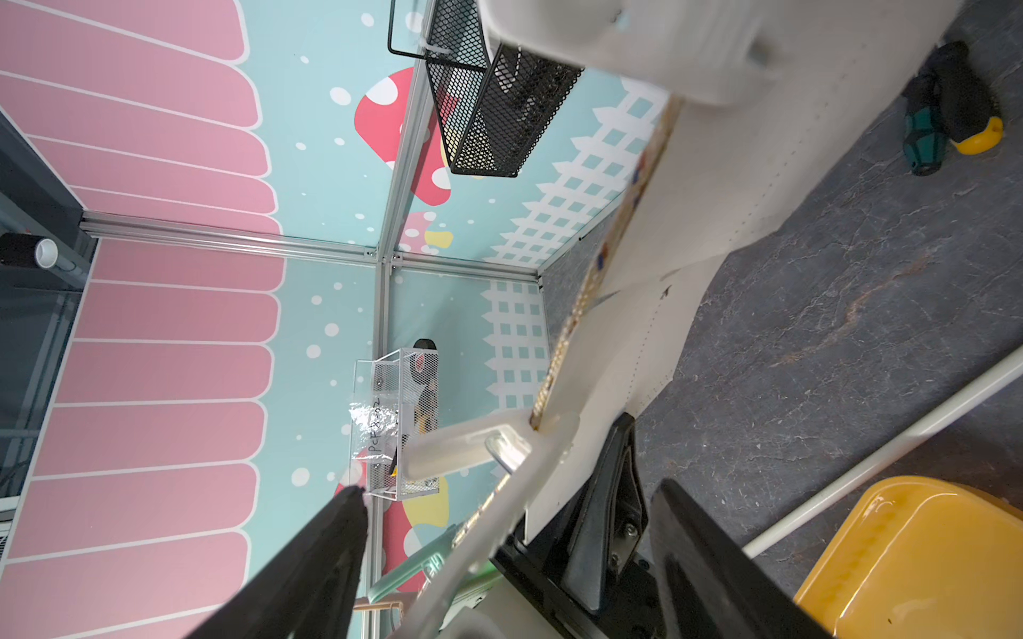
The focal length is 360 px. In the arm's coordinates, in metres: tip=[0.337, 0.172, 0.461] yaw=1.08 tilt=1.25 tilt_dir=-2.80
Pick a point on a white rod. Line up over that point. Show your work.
White rod: pixel (903, 444)
Going straight down, the gripper lands: right of the image
Gap right in the image ≈ -0.069 m
Gap up in the image ≈ -0.007 m
Image right, in the arm's axes = (cos(yaw), sin(yaw)) = (cos(1.08), sin(1.08)) = (0.471, 0.882)
Image up, in the arm's axes = (-sin(yaw), cos(yaw)) = (-0.882, 0.471)
Move = gap right × image right + gap up × image up = -0.069 × (0.471, 0.882) + (-0.007) × (-0.882, 0.471) = (-0.026, -0.064) m
Target = tip + move = (0.337, 0.172) + (-0.026, -0.064) = (0.311, 0.108) m
Distance to move = √((-0.026)² + (-0.064)²) = 0.069 m
Lined up before the move (within 0.02 m)? 0.069 ≥ 0.02, so no
